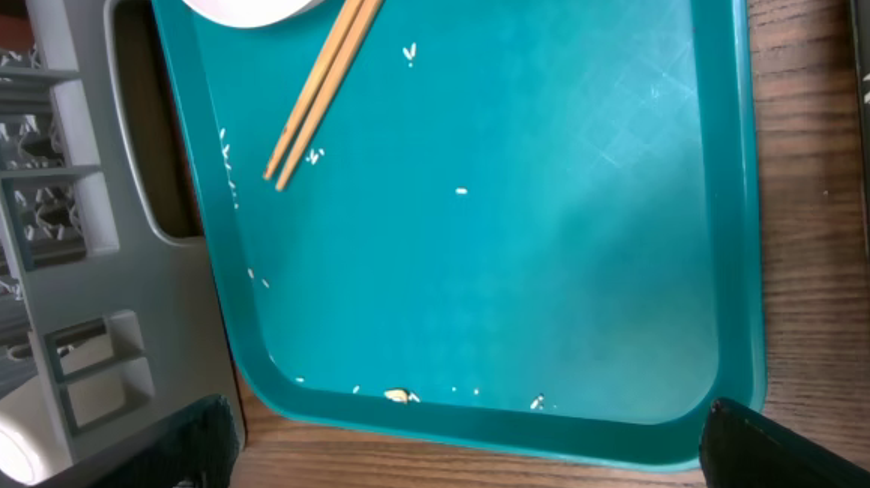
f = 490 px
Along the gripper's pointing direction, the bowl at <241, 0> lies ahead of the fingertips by 21.6 cm.
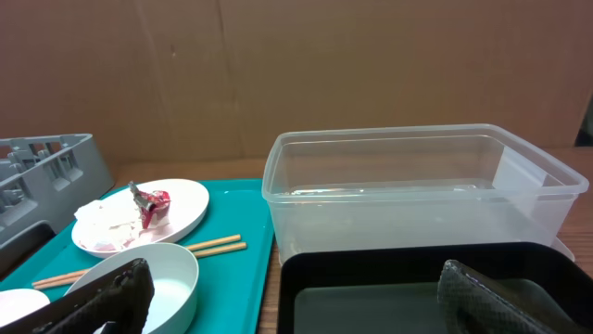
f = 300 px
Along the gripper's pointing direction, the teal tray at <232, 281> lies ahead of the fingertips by 17.6 cm.
